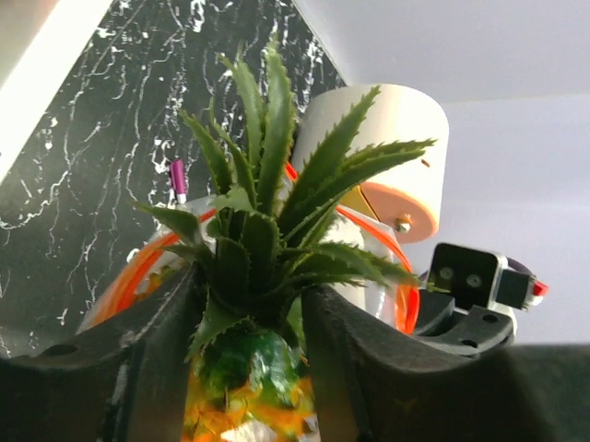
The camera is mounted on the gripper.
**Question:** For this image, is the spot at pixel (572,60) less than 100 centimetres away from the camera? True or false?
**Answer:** true

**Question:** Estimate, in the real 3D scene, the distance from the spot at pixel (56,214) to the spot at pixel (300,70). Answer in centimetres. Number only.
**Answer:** 52.7

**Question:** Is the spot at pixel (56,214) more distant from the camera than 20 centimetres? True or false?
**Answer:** true

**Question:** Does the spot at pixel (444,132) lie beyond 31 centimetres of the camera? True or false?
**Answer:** true

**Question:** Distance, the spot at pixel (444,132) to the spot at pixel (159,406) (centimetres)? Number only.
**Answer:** 62.3

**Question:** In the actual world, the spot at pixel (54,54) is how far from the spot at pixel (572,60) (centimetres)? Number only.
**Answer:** 85.6

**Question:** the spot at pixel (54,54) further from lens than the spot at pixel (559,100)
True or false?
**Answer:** false

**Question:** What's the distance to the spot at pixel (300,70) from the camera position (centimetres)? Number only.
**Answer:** 73.8

